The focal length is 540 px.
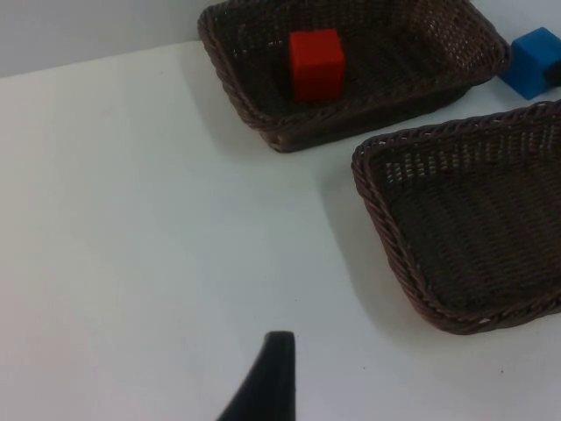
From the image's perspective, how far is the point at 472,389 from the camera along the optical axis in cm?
42.5

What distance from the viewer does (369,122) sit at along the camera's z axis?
543 mm

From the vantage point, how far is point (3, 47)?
1.873ft

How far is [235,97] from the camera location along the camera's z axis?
0.496 metres

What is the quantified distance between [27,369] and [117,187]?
0.184m

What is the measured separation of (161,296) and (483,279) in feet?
0.905

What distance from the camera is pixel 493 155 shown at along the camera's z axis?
0.523 meters

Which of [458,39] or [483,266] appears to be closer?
[483,266]

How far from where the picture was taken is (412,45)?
62.8 cm

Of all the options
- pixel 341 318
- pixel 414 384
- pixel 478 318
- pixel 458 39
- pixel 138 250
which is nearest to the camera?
pixel 478 318

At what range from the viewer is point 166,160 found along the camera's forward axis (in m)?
0.545

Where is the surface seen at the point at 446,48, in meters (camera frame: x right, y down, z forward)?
(0.181, -0.191, 0.605)

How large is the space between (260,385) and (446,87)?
1.594 ft

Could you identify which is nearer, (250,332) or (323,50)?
(250,332)

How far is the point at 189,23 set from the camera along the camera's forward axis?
626 millimetres

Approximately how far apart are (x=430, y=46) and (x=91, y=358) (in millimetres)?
484

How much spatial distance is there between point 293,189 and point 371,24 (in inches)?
9.68

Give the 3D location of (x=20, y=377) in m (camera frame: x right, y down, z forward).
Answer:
(-0.203, 0.121, 0.418)

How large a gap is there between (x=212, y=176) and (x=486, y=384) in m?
0.307

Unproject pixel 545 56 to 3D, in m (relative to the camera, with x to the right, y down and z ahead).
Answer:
(0.278, -0.174, 0.576)

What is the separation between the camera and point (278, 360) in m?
0.098

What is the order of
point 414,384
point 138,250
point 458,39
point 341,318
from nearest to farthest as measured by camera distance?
point 414,384
point 341,318
point 138,250
point 458,39

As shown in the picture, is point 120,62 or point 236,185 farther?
point 120,62
